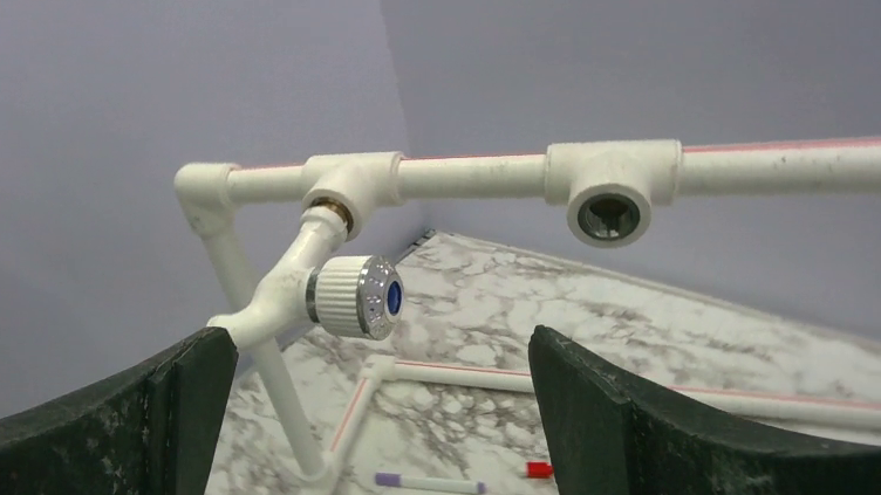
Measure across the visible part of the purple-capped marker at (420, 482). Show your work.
Physical span: about 12.3 cm
Edges: (375, 478), (486, 488)
Apparent span = sqrt((486 - 375)^2 + (488 - 478)^2) = 111 px
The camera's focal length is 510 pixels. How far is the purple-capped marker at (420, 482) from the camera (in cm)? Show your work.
Depth = focal length * physical span / apparent span = 510 * 12.3 / 111 = 56.5 cm
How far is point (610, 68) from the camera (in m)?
0.64
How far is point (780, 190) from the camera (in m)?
0.23
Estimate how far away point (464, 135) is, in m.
0.87
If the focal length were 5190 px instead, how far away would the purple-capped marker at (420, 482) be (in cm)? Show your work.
Depth = focal length * physical span / apparent span = 5190 * 12.3 / 111 = 575.1 cm
